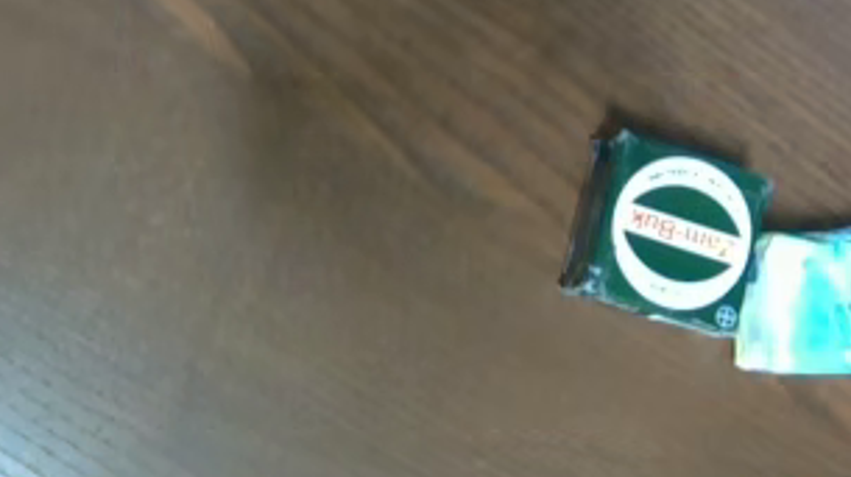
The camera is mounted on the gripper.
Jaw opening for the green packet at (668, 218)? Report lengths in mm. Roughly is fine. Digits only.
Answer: 64
